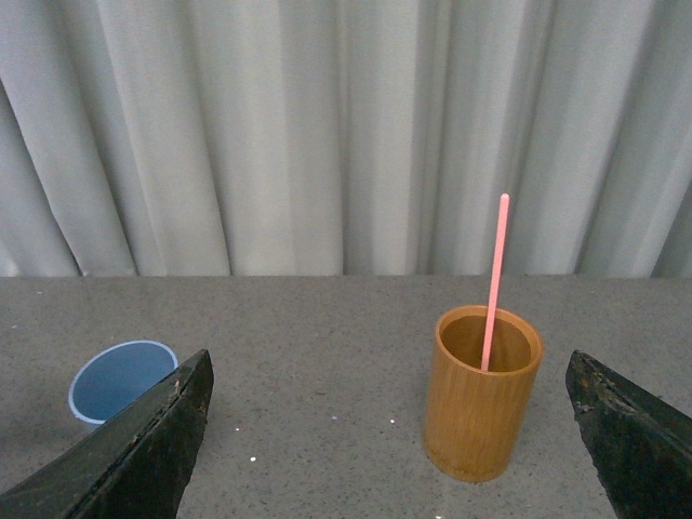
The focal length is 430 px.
Prompt: Lining up with the holder @ [482, 409] — what's the left/right and up/down move for the gripper?
Response: Go 93 millimetres to the right and 184 millimetres down.

Prompt: Is the chopstick @ [495, 280] left or right of the gripper, and by how much?
Response: Roughly 115 millimetres to the right.

Prompt: What's the remaining forward stroke to the holder @ [482, 409]?
Response: Close to 147 millimetres.

Prompt: How far ahead of your fingertips is the chopstick @ [495, 280], counting only the way the gripper faces?
Response: Approximately 225 millimetres.

